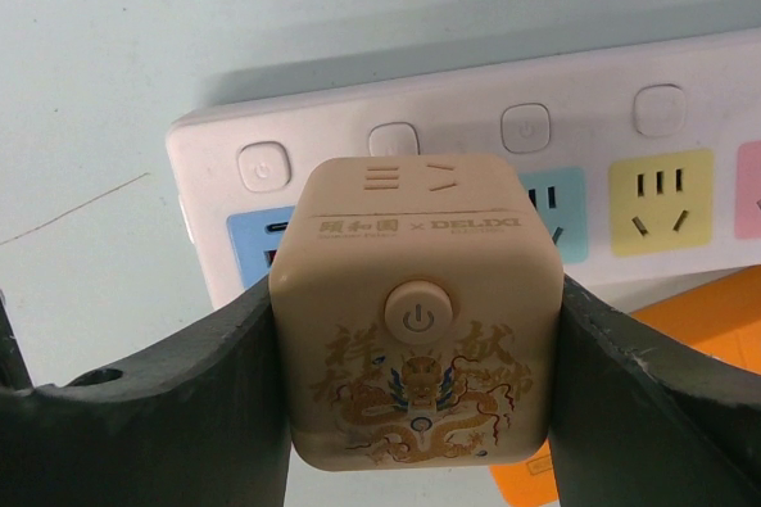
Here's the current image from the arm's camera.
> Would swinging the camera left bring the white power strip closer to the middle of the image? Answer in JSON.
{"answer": "no"}
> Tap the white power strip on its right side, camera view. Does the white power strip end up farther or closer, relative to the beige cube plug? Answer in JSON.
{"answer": "closer"}
